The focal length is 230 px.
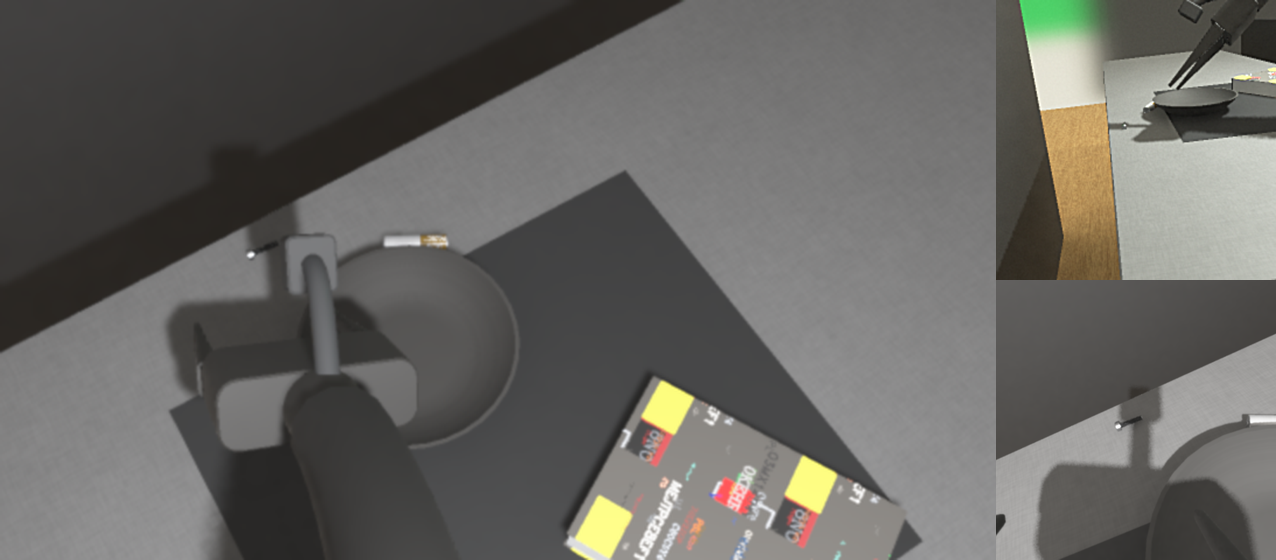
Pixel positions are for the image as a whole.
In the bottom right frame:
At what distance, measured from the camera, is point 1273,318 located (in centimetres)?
71.5

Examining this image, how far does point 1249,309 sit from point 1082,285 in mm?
469

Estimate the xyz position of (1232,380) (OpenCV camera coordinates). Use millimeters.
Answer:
(90, -37, 221)

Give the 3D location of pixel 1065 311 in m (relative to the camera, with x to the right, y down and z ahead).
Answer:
(-0.147, -0.226, 0.468)

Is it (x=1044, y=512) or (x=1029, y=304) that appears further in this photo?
(x=1029, y=304)

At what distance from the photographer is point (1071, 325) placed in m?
0.49

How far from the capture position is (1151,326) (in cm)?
57.4

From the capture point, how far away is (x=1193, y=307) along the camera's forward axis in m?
0.58

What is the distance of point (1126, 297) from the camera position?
497mm

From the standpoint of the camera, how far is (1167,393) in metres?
0.23

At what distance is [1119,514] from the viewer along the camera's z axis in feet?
0.57

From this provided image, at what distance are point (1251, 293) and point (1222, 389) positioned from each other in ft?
1.79

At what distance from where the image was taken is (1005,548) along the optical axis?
0.577ft

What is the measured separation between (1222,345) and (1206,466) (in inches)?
25.82

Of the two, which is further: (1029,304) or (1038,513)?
(1029,304)

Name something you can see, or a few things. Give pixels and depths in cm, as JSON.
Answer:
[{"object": "bolt", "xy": [1127, 423], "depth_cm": 21.1}, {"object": "battery", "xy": [1275, 420], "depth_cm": 17.6}]

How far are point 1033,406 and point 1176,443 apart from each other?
0.53 meters
